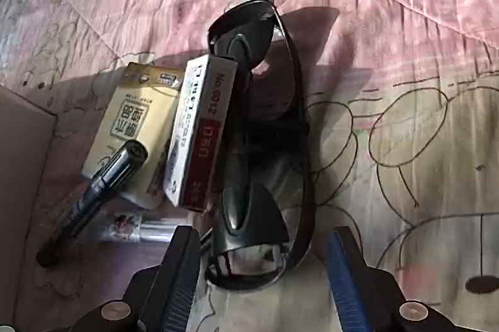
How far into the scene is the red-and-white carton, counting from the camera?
Approximately 16.9 cm.

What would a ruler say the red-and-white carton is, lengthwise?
Approximately 6.8 cm.

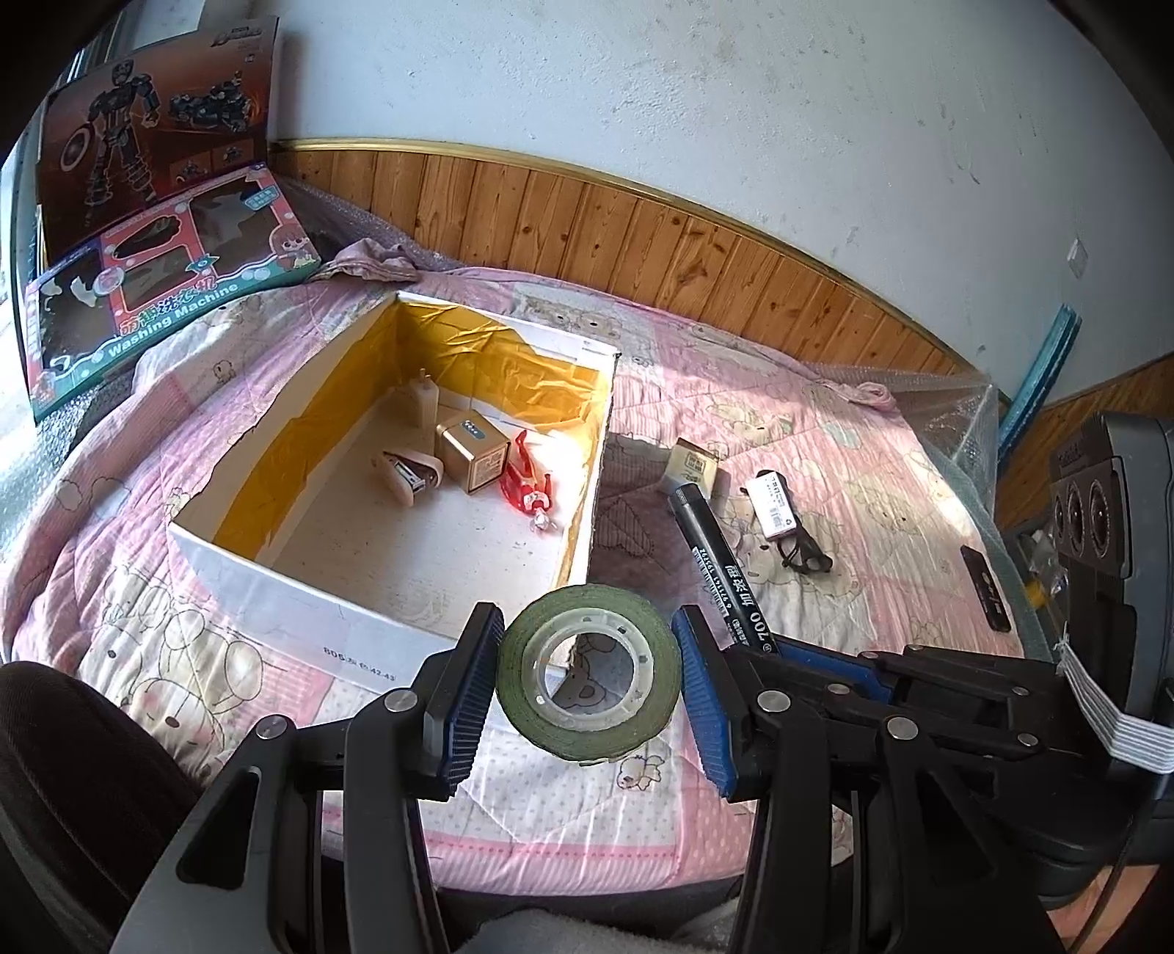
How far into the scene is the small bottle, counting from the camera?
Approximately 40.8 cm.

